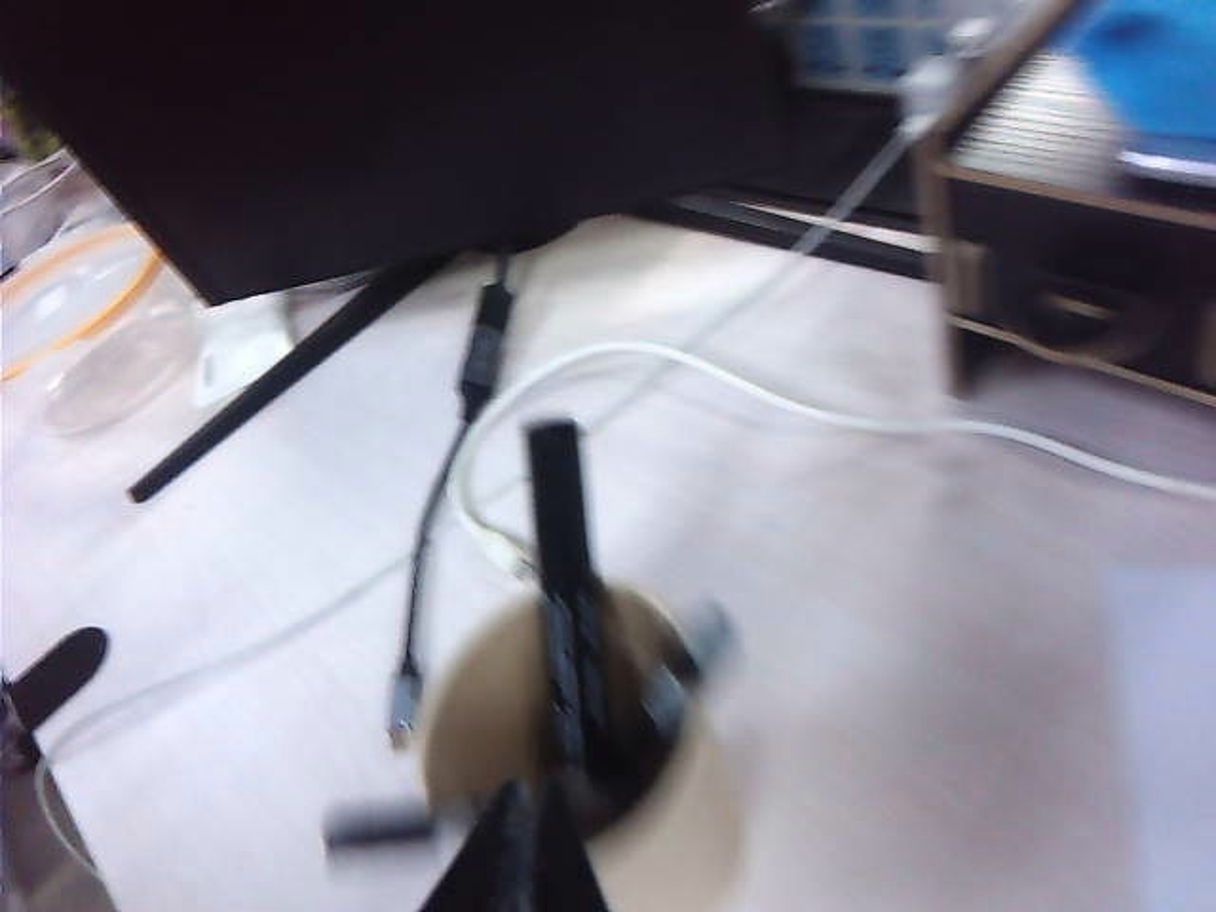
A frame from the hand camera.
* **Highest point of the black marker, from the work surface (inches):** 5.3
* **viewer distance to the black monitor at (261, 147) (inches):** 17.4
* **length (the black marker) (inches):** 3.4
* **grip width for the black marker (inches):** 0.6
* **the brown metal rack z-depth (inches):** 10.8
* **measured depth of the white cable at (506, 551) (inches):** 14.7
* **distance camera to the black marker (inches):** 8.8
